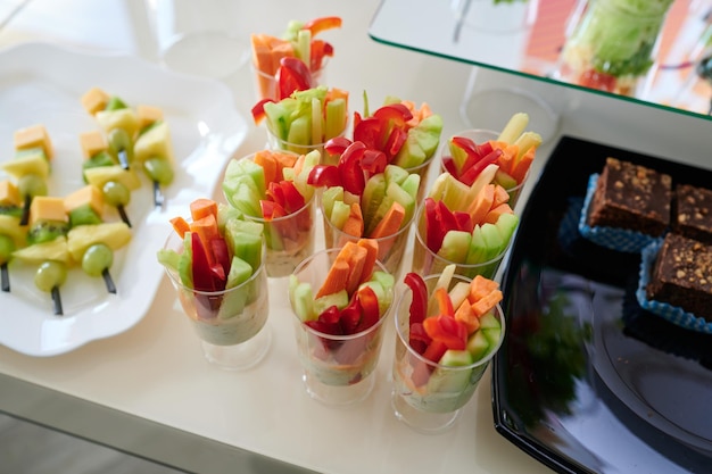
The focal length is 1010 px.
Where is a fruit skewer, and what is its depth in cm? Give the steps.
Location: (48, 246)
Endpoints: (44, 196), (55, 314)
Span in the image = sqrt((55 - 44)**2 + (314 - 196)**2) = 119 px
True span ~ 7.1 cm
Distance from the camera = focal length * true span / span in the image = 1010 * 7.1 / 119 = 60.3 cm
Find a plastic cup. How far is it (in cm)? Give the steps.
Location: (431, 379)
Endpoints: (425, 432), (455, 275)
Span in the image = sqrt((455 - 425)**2 + (432 - 275)**2) = 160 px
True span ~ 8.1 cm
Distance from the camera = focal length * true span / span in the image = 1010 * 8.1 / 160 = 51.1 cm
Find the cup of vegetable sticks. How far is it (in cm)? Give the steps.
Location: (443, 346)
Endpoints: (419, 431), (462, 276)
Span in the image = sqrt((462 - 419)**2 + (431 - 276)**2) = 161 px
True span ~ 7.9 cm
Distance from the camera = focal length * true span / span in the image = 1010 * 7.9 / 161 = 49.6 cm
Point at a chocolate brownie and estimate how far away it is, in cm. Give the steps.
Location: (631, 198)
Endpoints: (595, 190), (670, 206)
Span in the image = sqrt((670 - 595)**2 + (206 - 190)**2) = 77 px
True span ~ 4.8 cm
Distance from the camera = focal length * true span / span in the image = 1010 * 4.8 / 77 = 63.0 cm
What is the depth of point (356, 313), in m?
0.493
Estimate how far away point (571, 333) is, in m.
0.589
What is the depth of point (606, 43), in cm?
68.0
